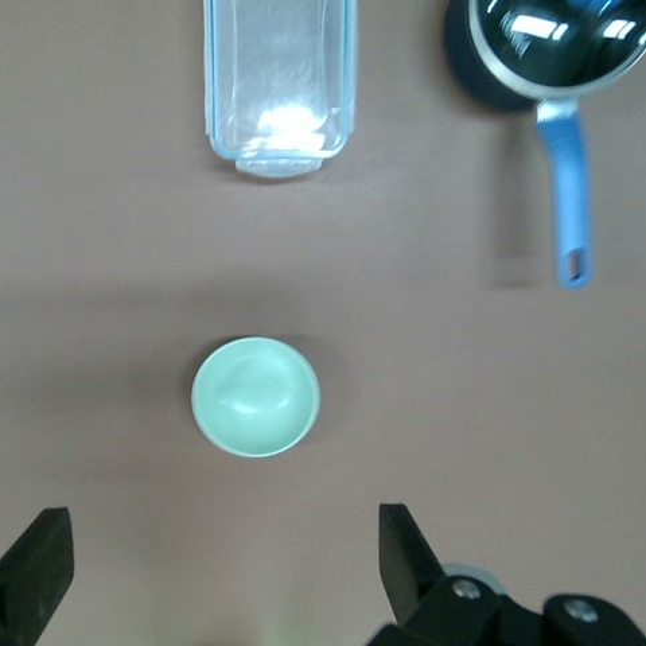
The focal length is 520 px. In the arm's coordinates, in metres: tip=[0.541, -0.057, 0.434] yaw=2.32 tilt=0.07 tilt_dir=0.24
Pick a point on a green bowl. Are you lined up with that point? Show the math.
Green bowl: pixel (255, 390)
Going straight down, the gripper lands at: (260, 310)
Offset right in the picture ~ -0.007 m
Offset up in the picture ~ -0.094 m
Picture right, in the arm's axes = (cos(yaw), sin(yaw)) = (cos(2.32), sin(2.32)) = (-0.681, 0.732)
Picture up, in the arm's axes = (-sin(yaw), cos(yaw)) = (-0.732, -0.681)
Move = offset right * picture right + offset up * picture up = -0.007 * (-0.681, 0.732) + (-0.094) * (-0.732, -0.681) = (0.074, 0.059) m
New position = tip + move = (0.541, -0.057) + (0.074, 0.059) = (0.615, 0.002) m
Distance to move = sqrt(0.074**2 + 0.059**2) = 0.095 m
Lined up (within 0.02 m)? 0.095 >= 0.02, so no
